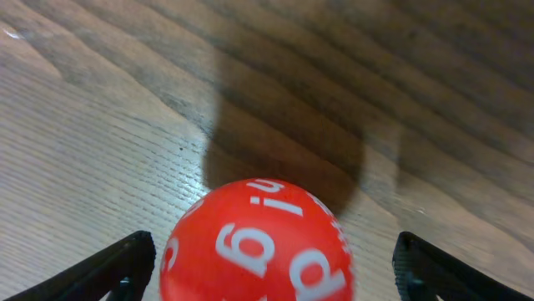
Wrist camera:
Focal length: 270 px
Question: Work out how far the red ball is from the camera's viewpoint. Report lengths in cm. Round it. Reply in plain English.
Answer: Seen from the camera, the red ball lies at a depth of 7cm.

